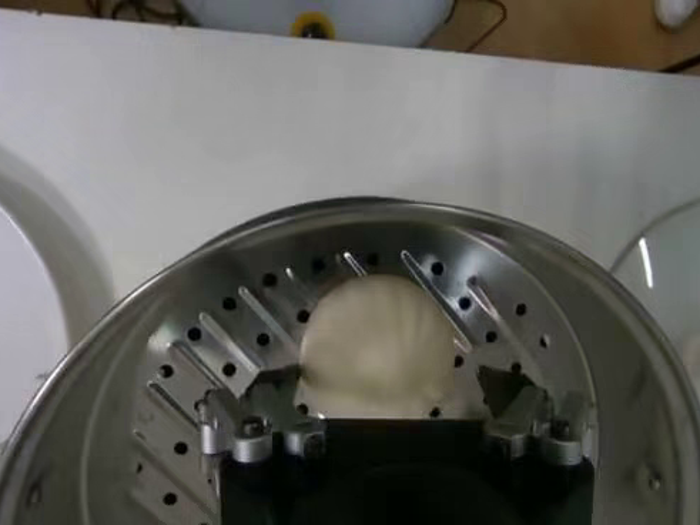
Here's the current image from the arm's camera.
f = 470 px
Prompt: Depth to the perforated floor @ (214, 357), please. Measure in mm. Reply in plain English.
Response: 260 millimeters from the camera.

Prompt: whats closer to the camera the spot at pixel (441, 448) or the spot at pixel (539, 77)
Reply in plain English.
Response: The spot at pixel (441, 448), by the look of it.

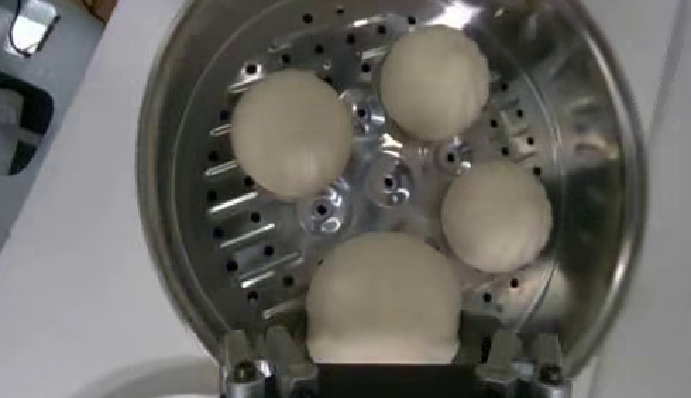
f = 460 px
Prompt: Depth to the basket @ (172, 119), please. Measure in mm. Reply in plain English.
Response: 261 millimeters from the camera.

Prompt: whats closer to the camera the spot at pixel (51, 170) or the spot at pixel (487, 191)
Reply in plain English.
Response: The spot at pixel (487, 191), by the look of it.

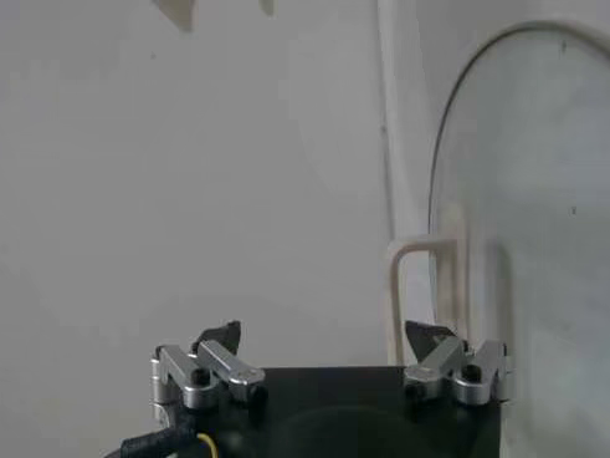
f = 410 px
Prompt: Depth to the spot at pixel (579, 260), please. Measure in mm. Reply in plain English.
Response: 176 millimeters from the camera.

Prompt: whats closer to the camera the cover @ (572, 223) or the spot at pixel (77, 34)
Reply in plain English.
Response: The cover @ (572, 223), by the look of it.

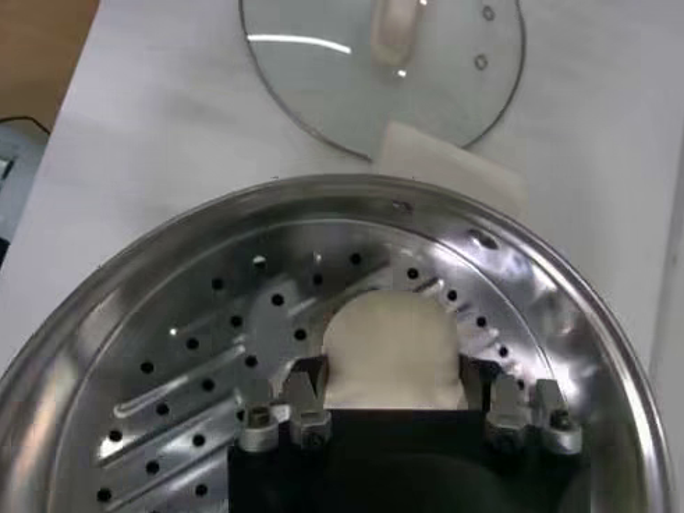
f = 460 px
Prompt: Depth to the spot at pixel (478, 311), please. Measure in mm. Reply in plain English.
Response: 261 millimeters from the camera.

Prompt: whats closer to the camera the spot at pixel (337, 446) or the spot at pixel (337, 45)
Reply in plain English.
Response: The spot at pixel (337, 446), by the look of it.

